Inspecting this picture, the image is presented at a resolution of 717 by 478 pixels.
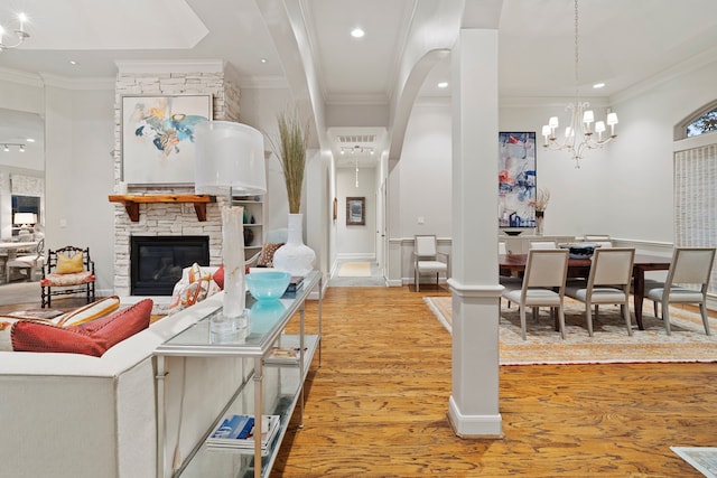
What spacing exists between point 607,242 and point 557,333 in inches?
113

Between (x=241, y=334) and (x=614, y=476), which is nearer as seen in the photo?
(x=241, y=334)

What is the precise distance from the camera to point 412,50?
350 centimetres

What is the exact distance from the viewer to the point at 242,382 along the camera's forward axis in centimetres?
204

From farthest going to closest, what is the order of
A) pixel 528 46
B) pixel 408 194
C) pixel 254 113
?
1. pixel 408 194
2. pixel 254 113
3. pixel 528 46

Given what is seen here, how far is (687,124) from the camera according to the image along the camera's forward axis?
5.09 meters

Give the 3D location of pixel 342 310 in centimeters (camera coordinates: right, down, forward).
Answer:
(-22, 99, 473)

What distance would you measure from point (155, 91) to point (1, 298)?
442 centimetres

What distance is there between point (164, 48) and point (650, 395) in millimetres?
6331

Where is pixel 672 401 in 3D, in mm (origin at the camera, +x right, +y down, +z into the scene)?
(2145, 1109, 2348)

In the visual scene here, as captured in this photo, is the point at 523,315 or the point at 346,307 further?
the point at 346,307

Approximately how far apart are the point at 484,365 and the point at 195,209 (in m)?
4.57

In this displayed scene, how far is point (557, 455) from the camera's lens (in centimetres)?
182

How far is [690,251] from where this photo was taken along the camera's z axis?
354 centimetres

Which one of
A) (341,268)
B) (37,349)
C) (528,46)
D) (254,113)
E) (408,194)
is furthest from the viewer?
(341,268)

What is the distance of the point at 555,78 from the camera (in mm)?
5664

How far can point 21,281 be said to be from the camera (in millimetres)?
7207

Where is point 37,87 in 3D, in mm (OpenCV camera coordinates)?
(-5054, -2381, 5414)

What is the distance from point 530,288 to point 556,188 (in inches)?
148

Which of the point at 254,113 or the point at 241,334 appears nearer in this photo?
the point at 241,334

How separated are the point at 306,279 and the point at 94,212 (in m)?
4.97

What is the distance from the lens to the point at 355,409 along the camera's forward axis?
2254 millimetres

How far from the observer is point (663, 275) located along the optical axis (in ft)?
17.8
